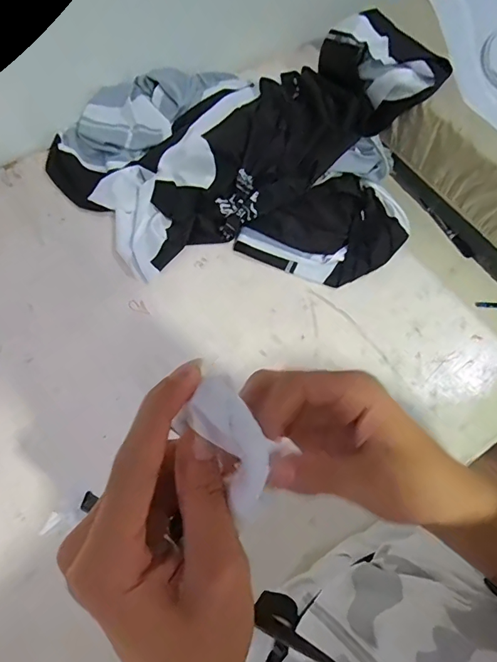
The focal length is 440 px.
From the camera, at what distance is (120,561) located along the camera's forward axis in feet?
0.504

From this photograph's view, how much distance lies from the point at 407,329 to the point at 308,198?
258 millimetres

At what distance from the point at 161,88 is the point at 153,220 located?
27.9 cm

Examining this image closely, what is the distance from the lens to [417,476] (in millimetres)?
215

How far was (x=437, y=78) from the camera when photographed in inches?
25.37

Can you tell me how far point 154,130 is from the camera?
0.782 metres

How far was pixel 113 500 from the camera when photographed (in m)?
0.156

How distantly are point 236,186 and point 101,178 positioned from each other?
0.754 ft

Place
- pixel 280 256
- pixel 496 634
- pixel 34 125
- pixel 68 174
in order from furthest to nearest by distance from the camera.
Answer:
pixel 34 125
pixel 68 174
pixel 280 256
pixel 496 634

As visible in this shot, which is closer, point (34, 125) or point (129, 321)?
point (129, 321)

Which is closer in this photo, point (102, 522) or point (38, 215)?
point (102, 522)

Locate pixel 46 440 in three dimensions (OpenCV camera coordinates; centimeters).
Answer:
(-25.7, 13.9, 55.0)

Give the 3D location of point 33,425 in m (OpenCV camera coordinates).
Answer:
(-0.278, 0.123, 0.560)

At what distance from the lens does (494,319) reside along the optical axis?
0.627 m

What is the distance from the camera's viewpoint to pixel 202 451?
0.173m

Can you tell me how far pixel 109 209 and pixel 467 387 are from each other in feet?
1.975

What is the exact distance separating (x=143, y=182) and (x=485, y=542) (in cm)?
67.0

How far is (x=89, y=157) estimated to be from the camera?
30.86 inches

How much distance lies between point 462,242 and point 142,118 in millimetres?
583

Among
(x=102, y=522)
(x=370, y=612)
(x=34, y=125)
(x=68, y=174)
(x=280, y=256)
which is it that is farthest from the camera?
(x=34, y=125)

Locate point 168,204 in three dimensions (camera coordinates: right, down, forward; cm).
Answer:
(-13.0, -20.7, 71.6)

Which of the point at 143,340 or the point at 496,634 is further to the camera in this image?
the point at 143,340

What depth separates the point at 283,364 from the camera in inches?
23.32
